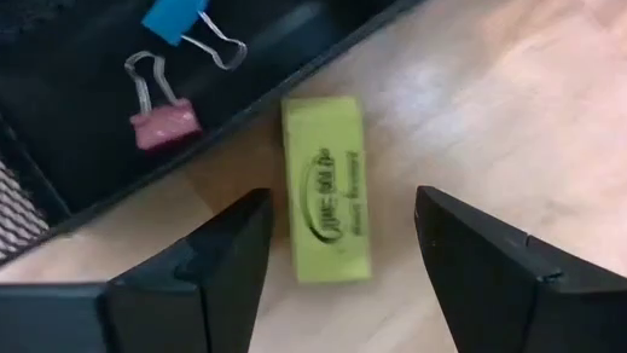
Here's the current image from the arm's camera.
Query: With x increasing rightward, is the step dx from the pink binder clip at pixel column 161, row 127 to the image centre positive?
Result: yes
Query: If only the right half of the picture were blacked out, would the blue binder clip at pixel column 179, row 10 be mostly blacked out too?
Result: no
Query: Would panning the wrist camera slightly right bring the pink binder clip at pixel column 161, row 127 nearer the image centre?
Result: no
